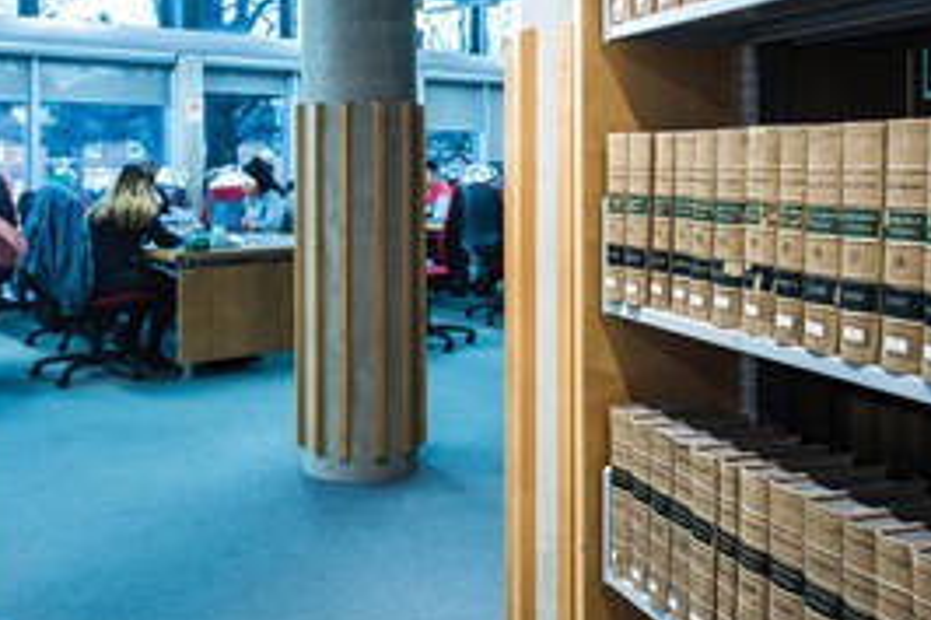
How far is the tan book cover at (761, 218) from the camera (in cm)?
125.8
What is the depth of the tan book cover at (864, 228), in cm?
109.8
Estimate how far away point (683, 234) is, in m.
1.404
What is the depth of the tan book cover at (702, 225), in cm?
136.4
